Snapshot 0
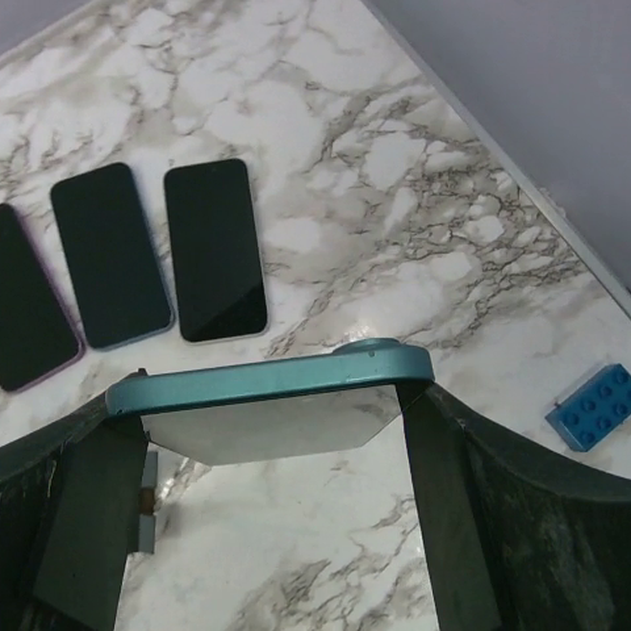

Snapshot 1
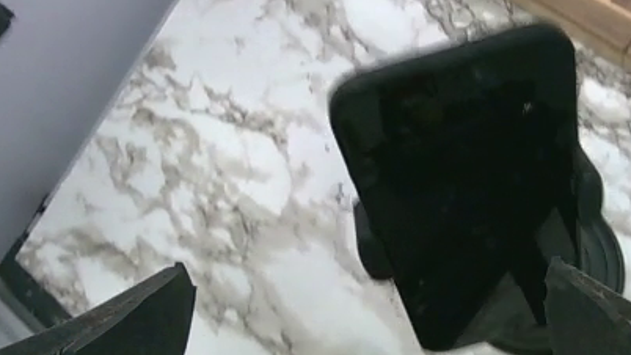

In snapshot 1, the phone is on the right.
